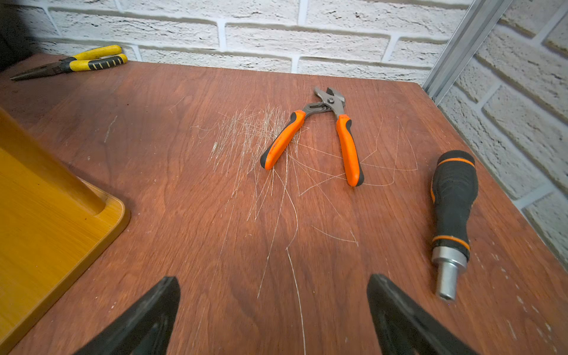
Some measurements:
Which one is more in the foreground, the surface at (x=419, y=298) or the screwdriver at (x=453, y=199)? Pretty sure it's the surface at (x=419, y=298).
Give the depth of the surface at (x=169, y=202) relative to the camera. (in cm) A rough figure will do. 20 centimeters from the camera.
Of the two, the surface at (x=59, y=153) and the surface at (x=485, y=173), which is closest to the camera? The surface at (x=59, y=153) is the nearer one.
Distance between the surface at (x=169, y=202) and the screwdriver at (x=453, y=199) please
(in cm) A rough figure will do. 28 centimeters or so.
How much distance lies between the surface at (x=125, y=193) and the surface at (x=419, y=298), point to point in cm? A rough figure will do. It's about 28 centimeters.
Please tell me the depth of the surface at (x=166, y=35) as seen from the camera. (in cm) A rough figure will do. About 36 centimeters from the camera.
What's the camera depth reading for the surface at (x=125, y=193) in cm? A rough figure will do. Around 20 centimeters.
